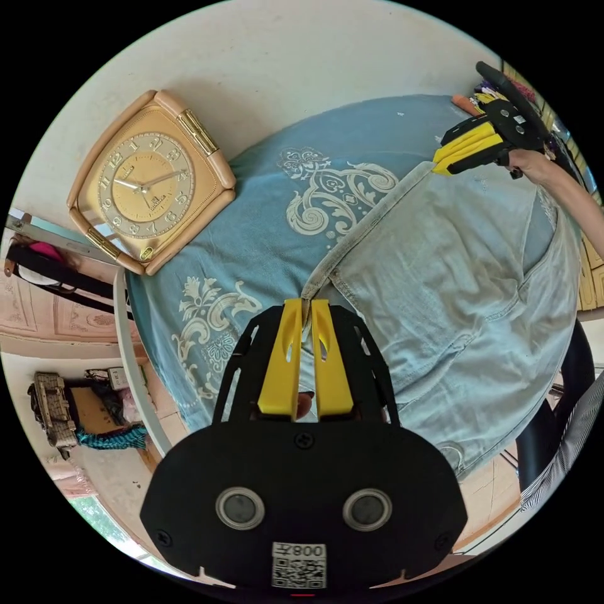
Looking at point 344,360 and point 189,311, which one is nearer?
point 344,360

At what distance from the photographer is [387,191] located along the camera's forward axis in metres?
0.246

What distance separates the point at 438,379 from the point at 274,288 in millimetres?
278

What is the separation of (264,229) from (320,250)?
0.110 metres

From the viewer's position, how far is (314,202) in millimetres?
273

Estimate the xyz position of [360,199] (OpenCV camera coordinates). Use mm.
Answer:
(93, -181, 255)

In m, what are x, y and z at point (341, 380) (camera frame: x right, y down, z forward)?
(0.016, 0.031, 0.071)

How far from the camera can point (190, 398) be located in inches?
11.31

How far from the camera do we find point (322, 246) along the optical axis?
26.2 cm

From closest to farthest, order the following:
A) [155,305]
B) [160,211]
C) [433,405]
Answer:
1. [433,405]
2. [160,211]
3. [155,305]

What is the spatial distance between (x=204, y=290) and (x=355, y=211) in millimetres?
301

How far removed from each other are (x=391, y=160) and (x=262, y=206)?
26.9cm

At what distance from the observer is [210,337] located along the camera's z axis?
290 mm

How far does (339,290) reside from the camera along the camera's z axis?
23.3cm

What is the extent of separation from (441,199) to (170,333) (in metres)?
0.582

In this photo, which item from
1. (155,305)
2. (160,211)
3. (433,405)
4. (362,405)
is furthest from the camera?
(155,305)

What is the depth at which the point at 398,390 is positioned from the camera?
20.3 centimetres

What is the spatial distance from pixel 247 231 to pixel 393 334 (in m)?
0.291

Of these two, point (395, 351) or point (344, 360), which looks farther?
point (395, 351)

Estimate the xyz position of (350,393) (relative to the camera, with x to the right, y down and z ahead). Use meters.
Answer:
(0.019, 0.035, 0.066)

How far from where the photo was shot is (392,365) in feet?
0.684

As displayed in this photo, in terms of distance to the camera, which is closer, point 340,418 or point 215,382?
point 340,418

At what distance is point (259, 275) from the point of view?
0.920 feet
